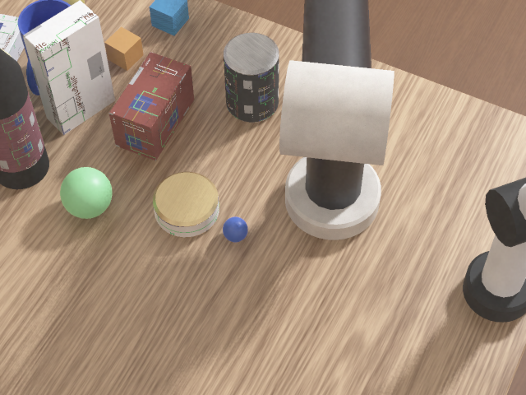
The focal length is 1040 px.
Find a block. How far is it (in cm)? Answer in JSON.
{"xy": [169, 15], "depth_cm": 150.5}
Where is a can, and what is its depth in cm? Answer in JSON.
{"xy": [186, 204], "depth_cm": 132.9}
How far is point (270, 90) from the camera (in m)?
1.399
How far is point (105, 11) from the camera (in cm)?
156.5
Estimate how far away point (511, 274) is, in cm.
120.6
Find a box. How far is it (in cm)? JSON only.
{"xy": [152, 105], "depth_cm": 136.9}
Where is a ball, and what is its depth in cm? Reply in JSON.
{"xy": [85, 192], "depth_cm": 130.9}
